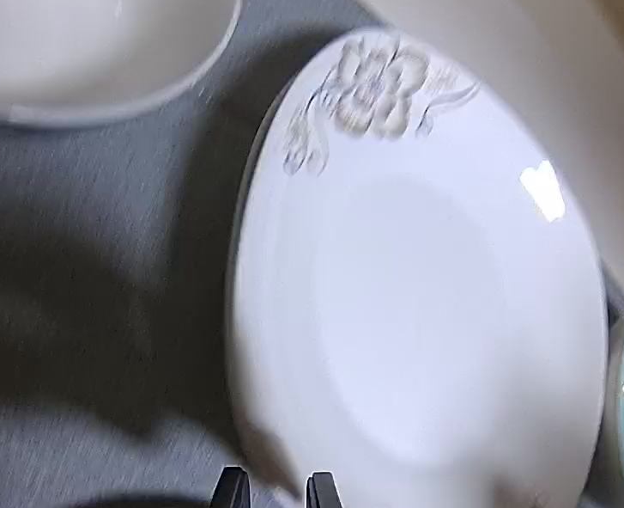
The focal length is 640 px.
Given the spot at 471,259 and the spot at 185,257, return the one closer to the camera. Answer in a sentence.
The spot at 185,257 is nearer.
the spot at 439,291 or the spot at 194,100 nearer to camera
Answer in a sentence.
The spot at 194,100 is closer.
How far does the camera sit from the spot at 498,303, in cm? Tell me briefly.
About 29.2 centimetres.
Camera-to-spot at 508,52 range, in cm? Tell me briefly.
Approximately 39.1 centimetres.
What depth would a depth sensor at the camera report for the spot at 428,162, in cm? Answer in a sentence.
The camera is 27.7 centimetres from the spot at 428,162.
